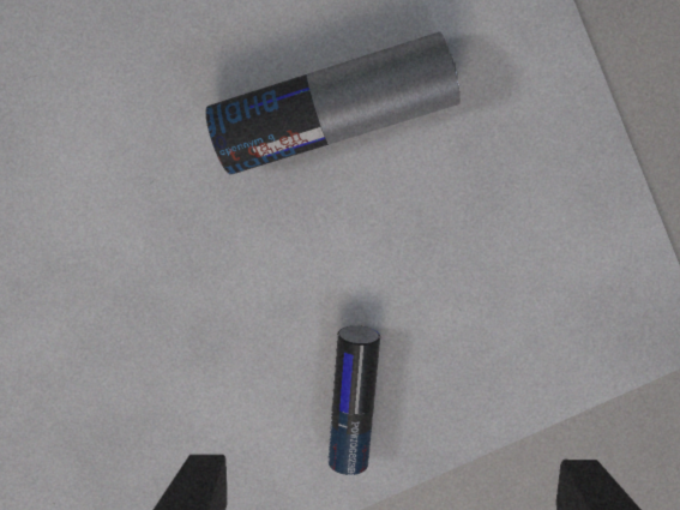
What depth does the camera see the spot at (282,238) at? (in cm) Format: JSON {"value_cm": 22.6}
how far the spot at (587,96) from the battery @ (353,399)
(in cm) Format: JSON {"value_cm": 12.0}
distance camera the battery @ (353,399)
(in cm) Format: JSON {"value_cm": 23.0}
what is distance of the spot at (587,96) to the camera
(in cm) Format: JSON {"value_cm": 21.1}
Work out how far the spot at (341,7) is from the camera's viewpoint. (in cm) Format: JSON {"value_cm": 20.3}
